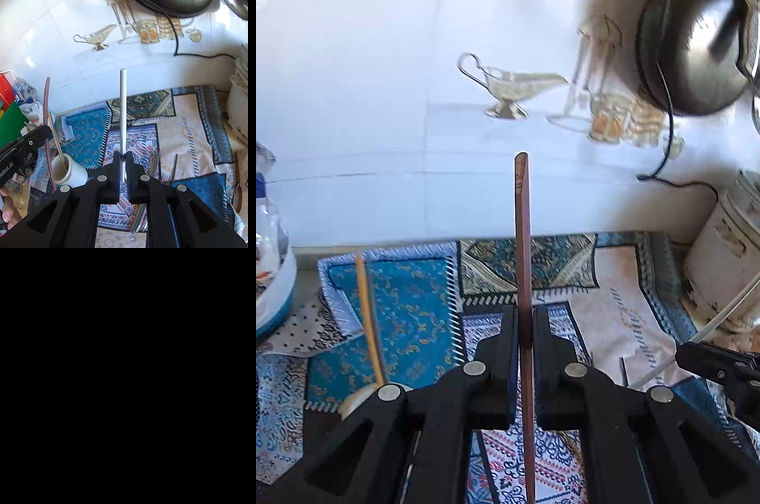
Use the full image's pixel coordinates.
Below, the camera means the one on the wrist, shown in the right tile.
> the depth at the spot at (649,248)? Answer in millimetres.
495 mm
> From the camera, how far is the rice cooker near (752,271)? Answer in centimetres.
33.0 cm
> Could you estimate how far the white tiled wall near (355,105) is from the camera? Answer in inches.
10.3 in
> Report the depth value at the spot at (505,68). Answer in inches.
10.6 in
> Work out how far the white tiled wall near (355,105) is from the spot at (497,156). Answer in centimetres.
19.8 cm
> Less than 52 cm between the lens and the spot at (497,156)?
yes
